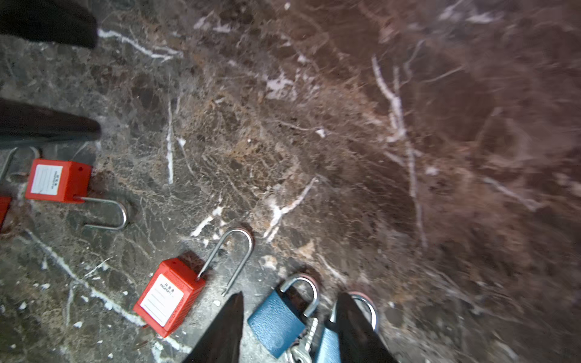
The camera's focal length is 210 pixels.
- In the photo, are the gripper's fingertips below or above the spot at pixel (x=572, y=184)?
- In the photo, the gripper's fingertips are below the spot at pixel (x=572, y=184).
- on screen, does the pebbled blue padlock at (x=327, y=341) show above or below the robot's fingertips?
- The pebbled blue padlock at (x=327, y=341) appears below the robot's fingertips in the picture.
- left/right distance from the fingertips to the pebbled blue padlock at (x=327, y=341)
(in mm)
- Looks like 32 mm to the right.
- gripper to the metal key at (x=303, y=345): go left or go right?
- For the metal key at (x=303, y=345), it's right.
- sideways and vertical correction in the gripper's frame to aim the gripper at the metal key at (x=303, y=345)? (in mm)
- Move the gripper 14 mm to the right and 101 mm down.
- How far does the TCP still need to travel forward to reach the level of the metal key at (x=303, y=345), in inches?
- 1.4 in more.
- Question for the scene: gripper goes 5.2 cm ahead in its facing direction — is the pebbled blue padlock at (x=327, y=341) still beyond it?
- No.
